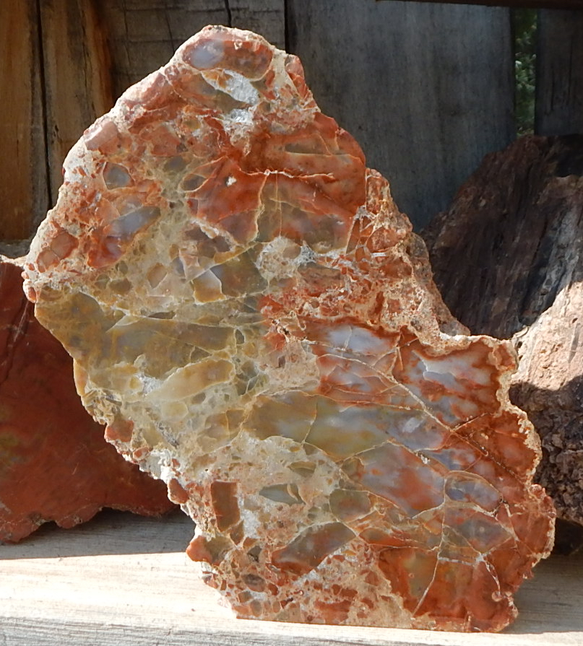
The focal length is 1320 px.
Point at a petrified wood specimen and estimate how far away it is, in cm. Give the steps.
Position in the image: (286, 352)
Opposite edges: (121, 101), (468, 629)
Apparent span = sqrt((468 - 121)^2 + (629 - 101)^2) = 632 px
Actual span ≈ 24.0 cm
Distance = focal length * actual span / apparent span = 1320 * 24.0 / 632 = 50.1 cm
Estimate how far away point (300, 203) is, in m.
0.495
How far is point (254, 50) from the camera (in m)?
0.485
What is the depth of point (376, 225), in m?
0.494
